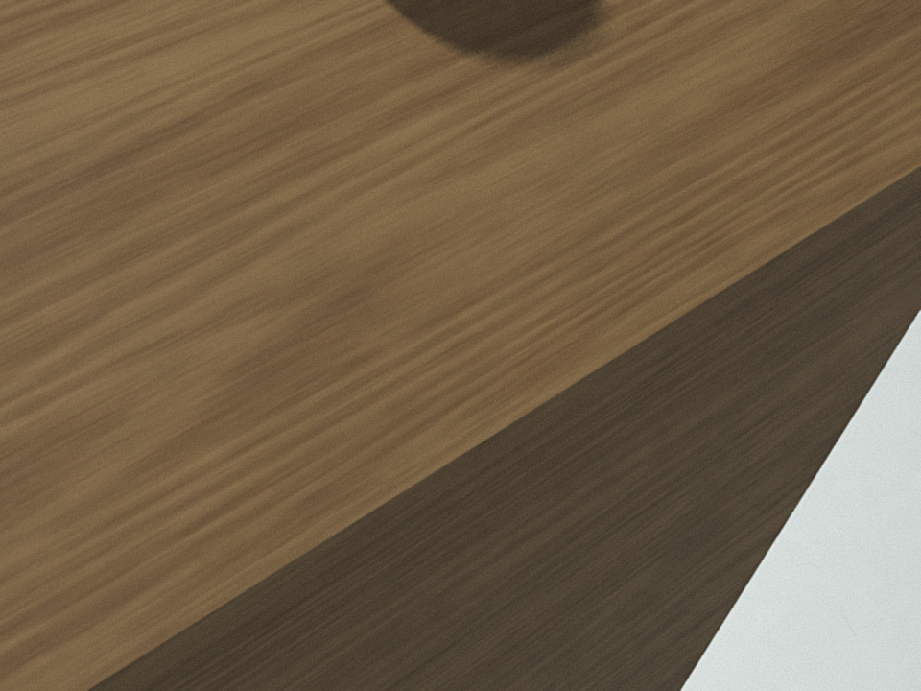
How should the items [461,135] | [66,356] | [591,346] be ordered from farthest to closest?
1. [461,135]
2. [591,346]
3. [66,356]

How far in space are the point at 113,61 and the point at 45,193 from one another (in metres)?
0.047

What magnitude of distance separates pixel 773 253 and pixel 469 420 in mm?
101

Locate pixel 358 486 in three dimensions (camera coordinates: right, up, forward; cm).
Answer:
(-2.1, -2.9, 41.8)

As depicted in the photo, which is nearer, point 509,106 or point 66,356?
point 66,356

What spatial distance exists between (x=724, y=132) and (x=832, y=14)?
67 mm

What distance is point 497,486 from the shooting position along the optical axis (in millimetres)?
463

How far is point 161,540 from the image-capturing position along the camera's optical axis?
0.398 metres

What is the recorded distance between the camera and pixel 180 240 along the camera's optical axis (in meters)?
0.450

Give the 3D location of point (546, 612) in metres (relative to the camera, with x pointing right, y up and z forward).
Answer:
(0.024, -0.075, 0.576)

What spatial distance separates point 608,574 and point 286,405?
19.6 centimetres

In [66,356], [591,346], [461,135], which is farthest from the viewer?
[461,135]

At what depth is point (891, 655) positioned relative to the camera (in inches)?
91.33

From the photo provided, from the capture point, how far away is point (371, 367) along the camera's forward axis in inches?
17.31

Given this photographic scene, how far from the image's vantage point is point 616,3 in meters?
0.543

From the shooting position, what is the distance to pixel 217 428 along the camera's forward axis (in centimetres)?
41.9

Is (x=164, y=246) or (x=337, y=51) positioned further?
(x=337, y=51)

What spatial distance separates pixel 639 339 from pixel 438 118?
77 mm

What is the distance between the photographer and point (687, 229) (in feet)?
1.616

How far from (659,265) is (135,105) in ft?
0.419

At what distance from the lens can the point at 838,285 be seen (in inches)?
21.87

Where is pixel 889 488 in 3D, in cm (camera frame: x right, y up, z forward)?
(52.1, -17.4, 248.5)
